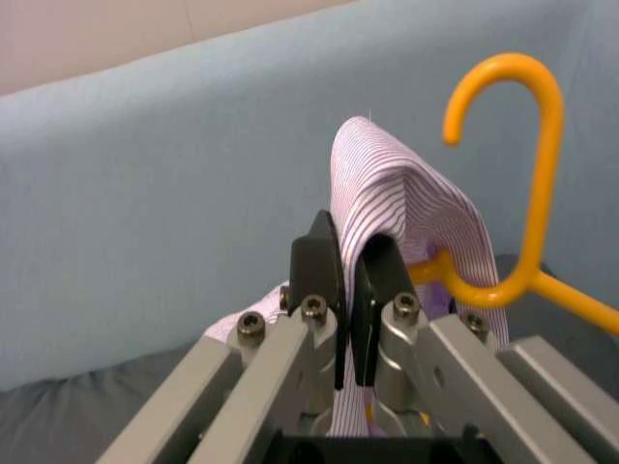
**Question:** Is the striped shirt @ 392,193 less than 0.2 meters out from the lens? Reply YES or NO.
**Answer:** YES.

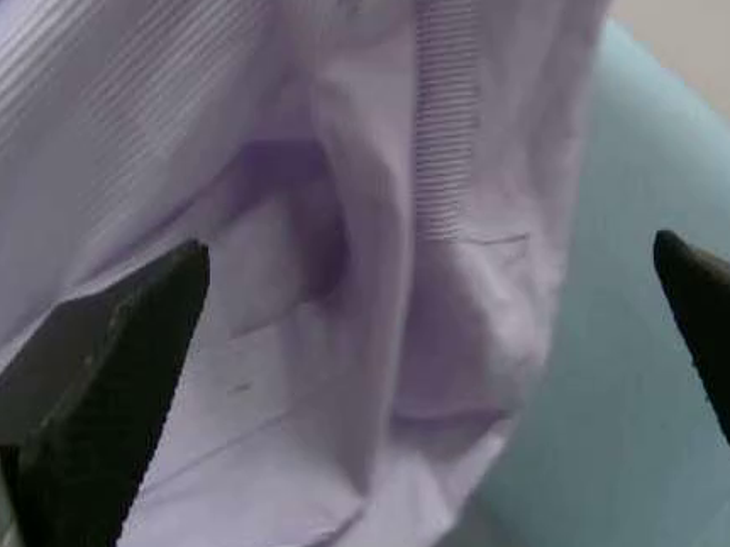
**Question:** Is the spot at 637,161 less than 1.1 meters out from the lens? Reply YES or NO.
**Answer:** YES.

